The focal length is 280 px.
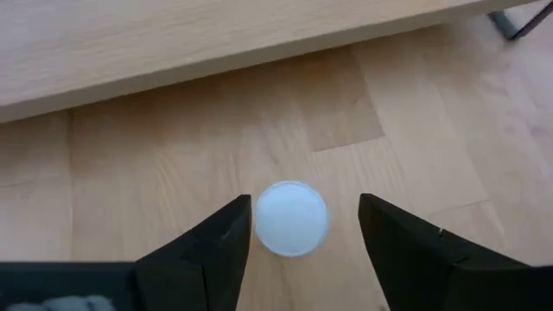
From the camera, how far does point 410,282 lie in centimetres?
7.2

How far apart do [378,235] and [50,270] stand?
0.270 feet

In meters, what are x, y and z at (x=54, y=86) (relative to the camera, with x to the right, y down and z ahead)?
(-0.104, -0.033, 0.128)

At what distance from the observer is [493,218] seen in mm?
160

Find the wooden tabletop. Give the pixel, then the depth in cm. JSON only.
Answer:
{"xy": [415, 103], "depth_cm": 18.3}

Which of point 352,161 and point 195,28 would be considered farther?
point 352,161

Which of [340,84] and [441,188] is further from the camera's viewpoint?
[340,84]

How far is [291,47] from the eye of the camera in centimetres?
14.4

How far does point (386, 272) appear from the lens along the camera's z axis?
8.5 centimetres

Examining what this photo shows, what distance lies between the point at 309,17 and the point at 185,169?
109mm

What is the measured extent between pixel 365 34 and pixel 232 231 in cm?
12.9

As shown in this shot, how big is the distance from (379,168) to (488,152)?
7.2 centimetres

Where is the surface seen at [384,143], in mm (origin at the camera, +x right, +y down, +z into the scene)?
(66, -8, 173)

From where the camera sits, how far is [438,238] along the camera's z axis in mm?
68

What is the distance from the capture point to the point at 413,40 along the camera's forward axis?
7.88 inches

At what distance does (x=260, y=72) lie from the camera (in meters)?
0.187

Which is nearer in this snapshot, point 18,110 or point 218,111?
point 18,110

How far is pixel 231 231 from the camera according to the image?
7.5 cm

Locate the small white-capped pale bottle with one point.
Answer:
[290,218]
